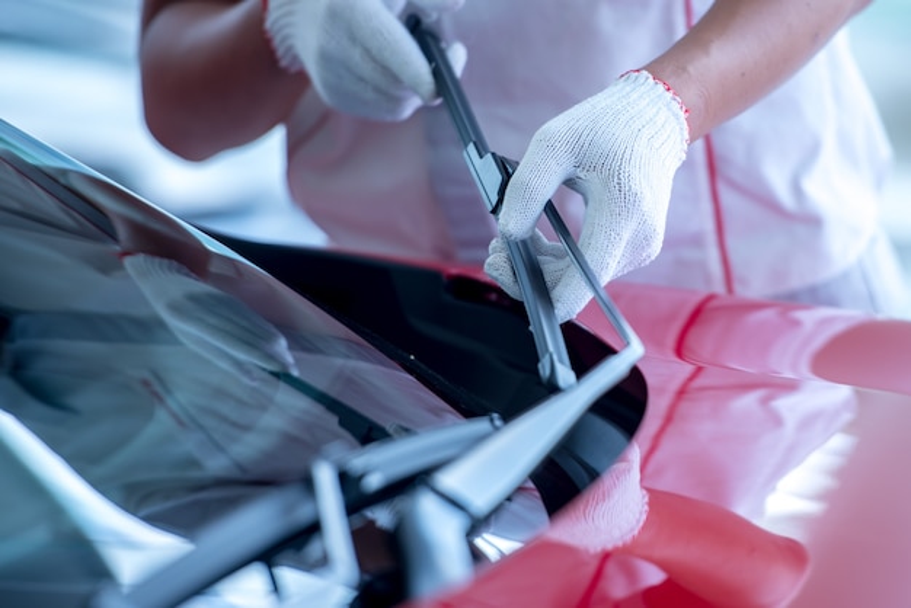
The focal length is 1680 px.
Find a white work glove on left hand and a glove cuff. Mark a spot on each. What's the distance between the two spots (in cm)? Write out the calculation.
White work glove on left hand: at (607, 179), depth ≈ 111.0 cm
Glove cuff: at (652, 112), depth ≈ 113.3 cm
Gap across the image ≈ 5.7 cm
Depth gap = 113.3 − 111.0 = 2.3 cm
Distance = √(gap across the image² + depth gap²) = √(5.7² + 2.3²) = 6.1 cm
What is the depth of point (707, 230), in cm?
147.3
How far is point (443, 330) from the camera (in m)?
1.144
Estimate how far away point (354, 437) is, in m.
0.926
